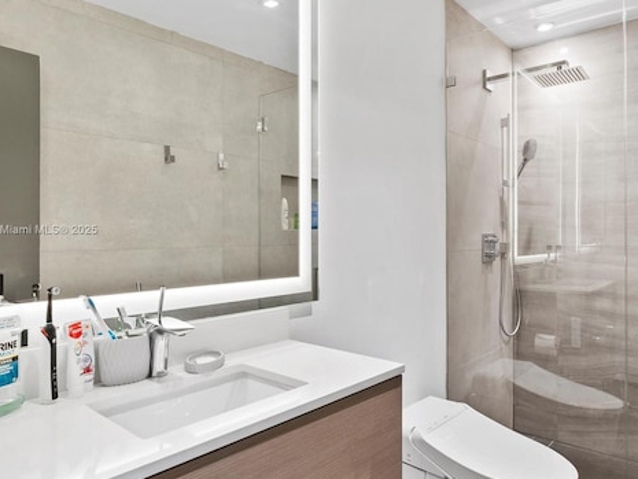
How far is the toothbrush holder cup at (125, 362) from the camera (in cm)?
99.0
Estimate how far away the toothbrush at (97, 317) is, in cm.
98.8
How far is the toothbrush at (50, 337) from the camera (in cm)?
87.5
